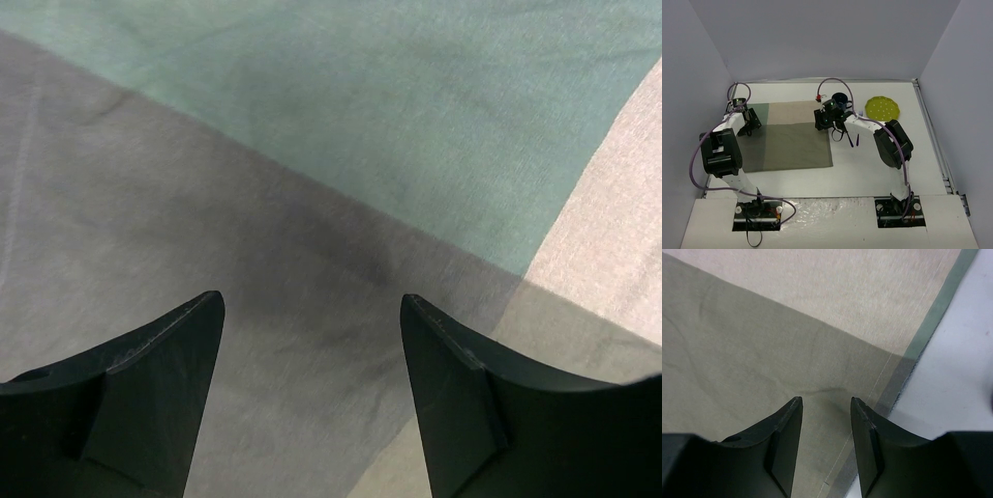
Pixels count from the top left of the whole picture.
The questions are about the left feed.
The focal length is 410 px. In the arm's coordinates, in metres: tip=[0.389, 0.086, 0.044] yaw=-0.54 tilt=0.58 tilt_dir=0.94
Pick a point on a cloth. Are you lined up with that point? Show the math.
Cloth: at (310, 155)
Going straight down, the gripper lands at: (310, 284)
Error right in the picture: about 0.000 m
Error up in the picture: about 0.051 m
Picture right, in the arm's axes = (cos(yaw), sin(yaw)) = (cos(-0.54), sin(-0.54)) = (0.858, -0.514)
Picture up, in the arm's axes = (-sin(yaw), cos(yaw)) = (0.514, 0.858)
Move = error right * picture right + error up * picture up = 0.000 * (0.858, -0.514) + 0.051 * (0.514, 0.858) = (0.026, 0.044) m
New position = tip + move = (0.389, 0.086) + (0.026, 0.044) = (0.415, 0.130) m
Distance to move = sqrt(0.026^2 + 0.044^2) = 0.051 m
Lined up (within 0.02 m)? 0.051 >= 0.02, so no
